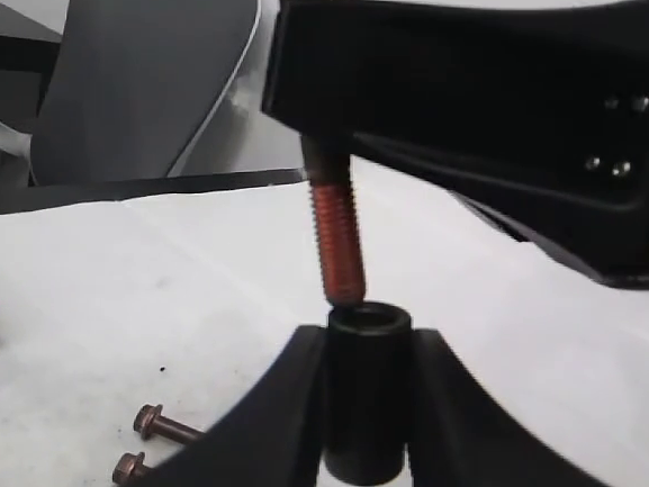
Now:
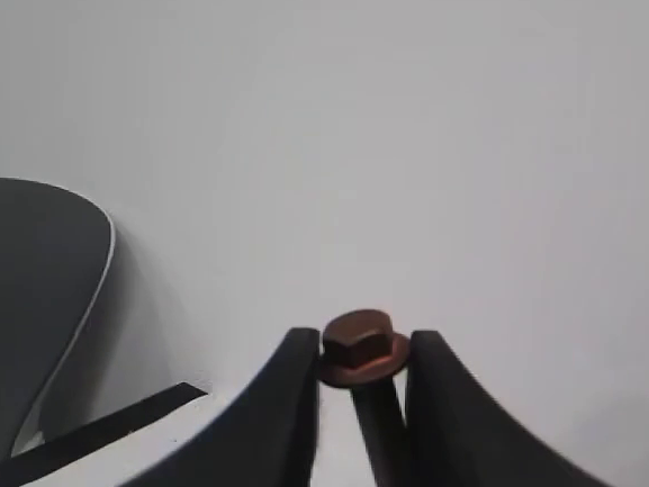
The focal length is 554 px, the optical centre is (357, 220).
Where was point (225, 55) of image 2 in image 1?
out of view
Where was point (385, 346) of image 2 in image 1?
moved
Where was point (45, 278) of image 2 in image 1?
[189, 43]
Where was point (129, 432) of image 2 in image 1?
[267, 183]
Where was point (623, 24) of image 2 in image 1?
out of view
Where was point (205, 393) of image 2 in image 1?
hidden
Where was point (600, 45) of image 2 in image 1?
out of view
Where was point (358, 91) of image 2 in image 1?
out of view
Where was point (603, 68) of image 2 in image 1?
out of view
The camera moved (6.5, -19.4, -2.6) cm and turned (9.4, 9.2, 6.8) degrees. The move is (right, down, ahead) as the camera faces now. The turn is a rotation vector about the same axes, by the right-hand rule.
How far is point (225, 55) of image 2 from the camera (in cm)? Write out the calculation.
Same point in image 1: out of view, so can't triangulate
Depth by eye ~ 83.7 cm
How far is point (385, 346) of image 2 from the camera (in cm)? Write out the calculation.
Same point in image 1: it moved, so can't triangulate
Depth by eye ~ 11.4 cm
